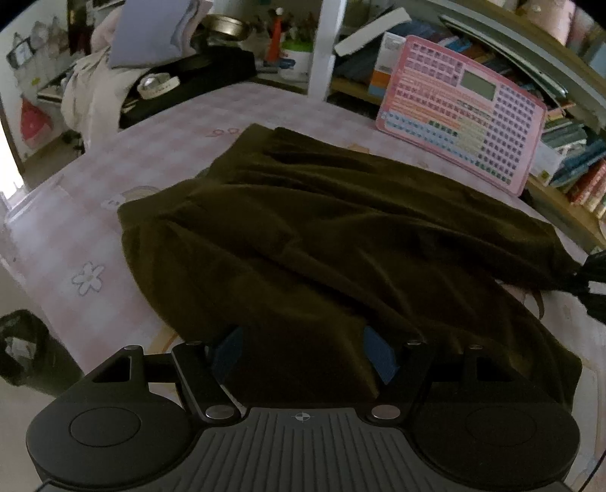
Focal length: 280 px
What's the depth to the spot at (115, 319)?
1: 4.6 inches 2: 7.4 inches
2

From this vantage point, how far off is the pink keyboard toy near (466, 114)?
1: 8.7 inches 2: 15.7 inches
2

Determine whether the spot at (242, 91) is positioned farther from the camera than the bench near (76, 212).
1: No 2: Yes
2

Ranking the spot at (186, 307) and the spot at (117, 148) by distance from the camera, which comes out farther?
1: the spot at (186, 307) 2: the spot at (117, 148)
2

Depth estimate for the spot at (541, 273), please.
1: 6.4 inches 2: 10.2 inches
2

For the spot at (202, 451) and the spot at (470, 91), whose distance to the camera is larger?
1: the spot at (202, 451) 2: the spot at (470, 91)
2

